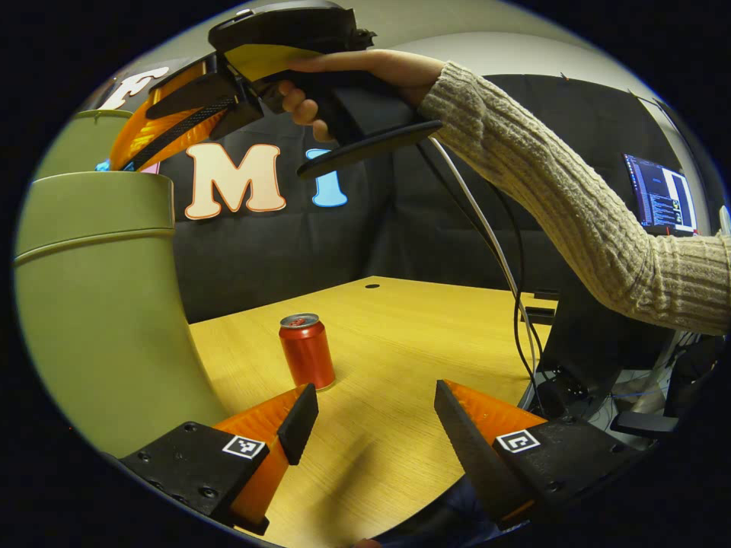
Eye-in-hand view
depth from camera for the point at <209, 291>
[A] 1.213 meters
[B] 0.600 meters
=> [B]
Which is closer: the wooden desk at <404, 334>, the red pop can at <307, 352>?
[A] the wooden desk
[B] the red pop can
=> [B]
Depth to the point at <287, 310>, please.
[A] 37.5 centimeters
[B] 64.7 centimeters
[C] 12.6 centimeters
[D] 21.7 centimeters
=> [B]
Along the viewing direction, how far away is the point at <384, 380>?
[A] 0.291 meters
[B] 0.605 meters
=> [A]
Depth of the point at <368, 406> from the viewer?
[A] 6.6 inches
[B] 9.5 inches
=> [B]
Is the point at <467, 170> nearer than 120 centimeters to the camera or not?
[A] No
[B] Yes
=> [B]
